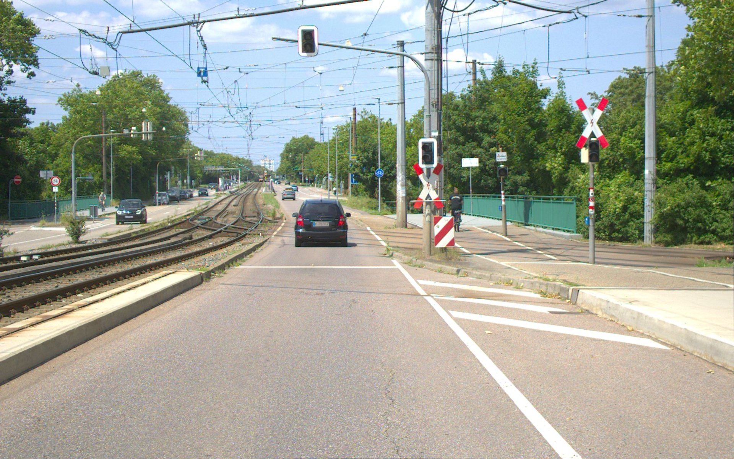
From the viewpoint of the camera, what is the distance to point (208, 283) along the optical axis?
83.2ft

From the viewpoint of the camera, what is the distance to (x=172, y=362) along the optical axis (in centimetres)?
1267

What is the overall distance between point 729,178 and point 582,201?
1109cm

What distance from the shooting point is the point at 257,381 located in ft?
37.3

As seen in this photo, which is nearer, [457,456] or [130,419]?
[457,456]

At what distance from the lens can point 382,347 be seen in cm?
1410

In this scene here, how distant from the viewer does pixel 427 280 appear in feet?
87.4

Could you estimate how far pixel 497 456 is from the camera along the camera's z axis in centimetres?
804

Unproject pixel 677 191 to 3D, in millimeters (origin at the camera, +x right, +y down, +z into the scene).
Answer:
(10011, -1050, 41849)

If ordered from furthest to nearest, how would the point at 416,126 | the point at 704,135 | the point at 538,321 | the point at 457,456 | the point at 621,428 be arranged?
the point at 416,126
the point at 704,135
the point at 538,321
the point at 621,428
the point at 457,456

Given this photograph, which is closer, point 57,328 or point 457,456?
point 457,456

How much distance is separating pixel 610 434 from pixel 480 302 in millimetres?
11780

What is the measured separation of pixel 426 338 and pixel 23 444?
7.29 metres

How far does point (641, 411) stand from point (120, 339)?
6924mm

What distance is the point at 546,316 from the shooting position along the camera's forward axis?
59.7 feet

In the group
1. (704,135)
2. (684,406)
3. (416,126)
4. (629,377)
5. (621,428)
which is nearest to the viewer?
(621,428)

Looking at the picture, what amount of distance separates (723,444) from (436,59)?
29.5 m

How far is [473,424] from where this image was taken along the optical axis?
9.21 meters

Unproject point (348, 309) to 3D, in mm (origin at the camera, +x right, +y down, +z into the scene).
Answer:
(-243, 1241, 19291)

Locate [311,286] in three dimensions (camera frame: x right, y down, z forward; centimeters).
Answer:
(-100, 116, 2478)

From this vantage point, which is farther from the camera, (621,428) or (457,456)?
(621,428)

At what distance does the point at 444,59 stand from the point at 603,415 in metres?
28.3

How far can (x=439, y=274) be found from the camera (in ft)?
93.6
